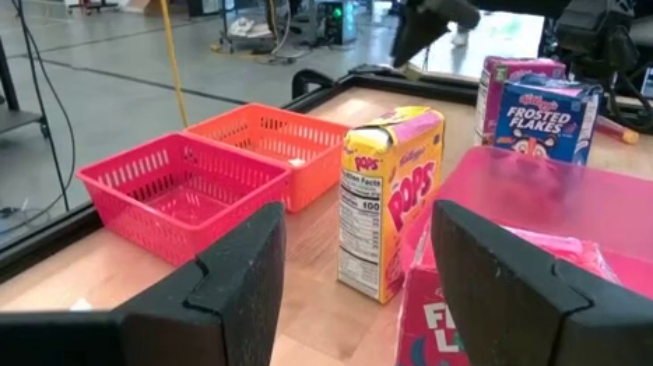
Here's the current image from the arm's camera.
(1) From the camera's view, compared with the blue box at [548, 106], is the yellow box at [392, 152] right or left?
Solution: left
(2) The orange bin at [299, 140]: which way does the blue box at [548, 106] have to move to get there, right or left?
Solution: left
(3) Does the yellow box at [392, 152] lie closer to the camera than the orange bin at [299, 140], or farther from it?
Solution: closer
